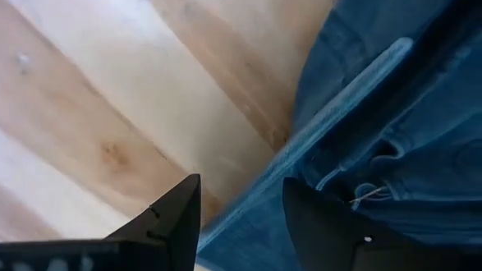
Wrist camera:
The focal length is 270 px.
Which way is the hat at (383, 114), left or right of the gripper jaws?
For alignment with the hat at (383, 114), the direction of travel is right.

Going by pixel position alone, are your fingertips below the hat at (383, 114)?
Yes.

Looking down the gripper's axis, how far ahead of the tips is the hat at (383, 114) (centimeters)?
In the gripper's forward direction, the gap from the tips to the hat at (383, 114) measures 2.0 cm.

